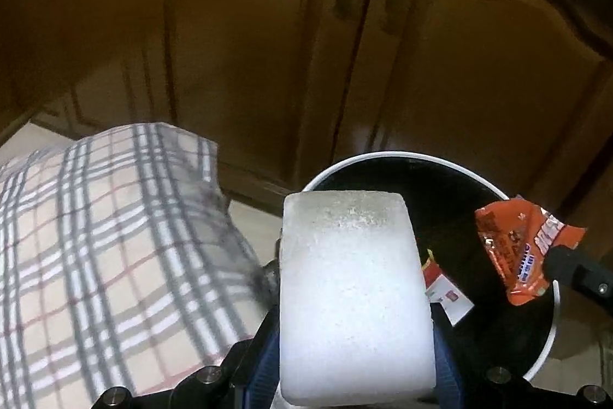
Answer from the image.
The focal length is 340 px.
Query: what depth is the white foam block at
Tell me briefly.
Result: Depth: 0.099 m.
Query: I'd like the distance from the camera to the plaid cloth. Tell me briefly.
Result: It's 0.175 m away.
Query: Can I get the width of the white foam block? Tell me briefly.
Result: The white foam block: about 0.046 m.
